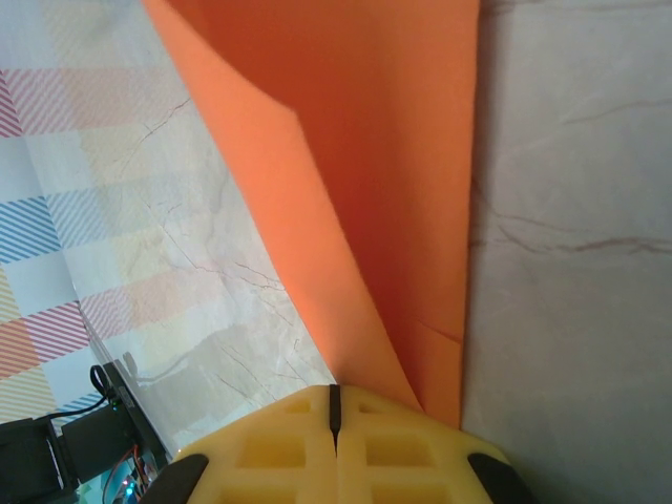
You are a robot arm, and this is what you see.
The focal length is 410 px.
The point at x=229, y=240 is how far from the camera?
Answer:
Maybe 4.8 in.
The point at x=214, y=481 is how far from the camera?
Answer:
Maybe 2.2 in.
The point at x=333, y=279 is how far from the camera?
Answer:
Maybe 3.3 in.
